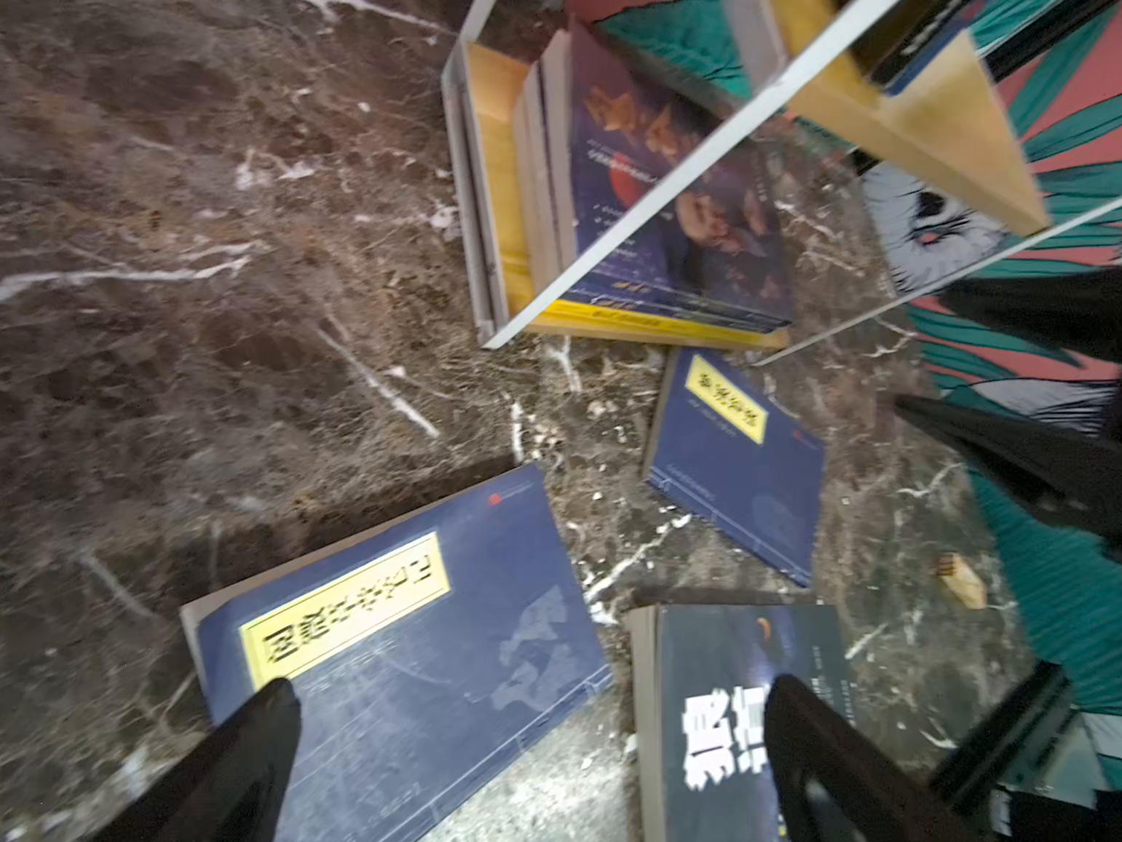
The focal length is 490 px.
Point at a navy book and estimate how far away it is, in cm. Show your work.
Pixel: (427, 629)
Edges: (349, 538), (458, 805)
Apparent size = √((458 − 349)² + (805 − 538)²) = 288 px
True size ≈ 13.1 cm
Distance = focal length × true size / apparent size = 490 × 13.1 / 288 = 22.3 cm
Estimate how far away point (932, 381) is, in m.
0.685
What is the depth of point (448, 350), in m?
0.307
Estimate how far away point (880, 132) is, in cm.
19.2
